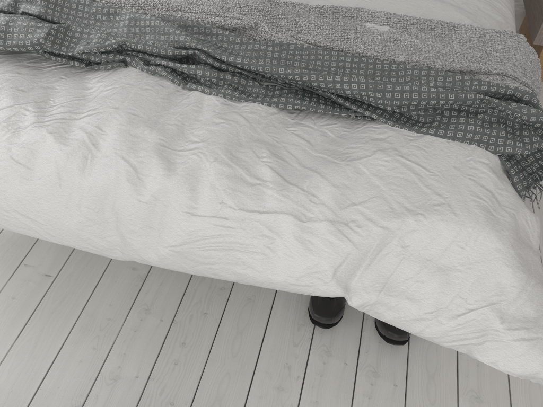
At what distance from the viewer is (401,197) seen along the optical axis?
112cm

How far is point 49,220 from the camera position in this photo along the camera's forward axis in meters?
1.23

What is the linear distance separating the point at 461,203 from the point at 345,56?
58 centimetres

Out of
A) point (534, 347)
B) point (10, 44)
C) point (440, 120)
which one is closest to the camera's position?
point (534, 347)

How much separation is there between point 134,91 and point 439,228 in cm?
90

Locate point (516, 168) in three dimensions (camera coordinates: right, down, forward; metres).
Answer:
(0.63, -0.09, 1.22)

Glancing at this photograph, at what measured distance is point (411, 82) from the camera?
1329mm

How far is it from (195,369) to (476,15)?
60.6 inches

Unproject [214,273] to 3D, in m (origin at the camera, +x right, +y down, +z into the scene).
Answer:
(-0.14, 0.18, 1.18)

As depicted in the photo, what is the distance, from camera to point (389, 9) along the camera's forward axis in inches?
64.6

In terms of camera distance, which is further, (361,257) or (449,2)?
(449,2)

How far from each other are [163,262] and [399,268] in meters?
0.59

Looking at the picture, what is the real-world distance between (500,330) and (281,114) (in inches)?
30.4

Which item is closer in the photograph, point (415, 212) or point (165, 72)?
point (415, 212)

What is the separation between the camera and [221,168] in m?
1.18

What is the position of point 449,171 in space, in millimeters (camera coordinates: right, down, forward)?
(441, -78, 1162)

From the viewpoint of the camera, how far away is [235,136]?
48.9 inches

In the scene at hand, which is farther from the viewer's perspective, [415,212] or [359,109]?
[359,109]

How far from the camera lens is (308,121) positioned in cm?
132

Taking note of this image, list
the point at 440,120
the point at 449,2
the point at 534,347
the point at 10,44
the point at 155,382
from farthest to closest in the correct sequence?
1. the point at 449,2
2. the point at 10,44
3. the point at 155,382
4. the point at 440,120
5. the point at 534,347

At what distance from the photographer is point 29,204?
4.03 feet

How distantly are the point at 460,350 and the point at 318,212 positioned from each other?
0.46 m

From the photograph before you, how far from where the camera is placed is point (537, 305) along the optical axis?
3.49 feet
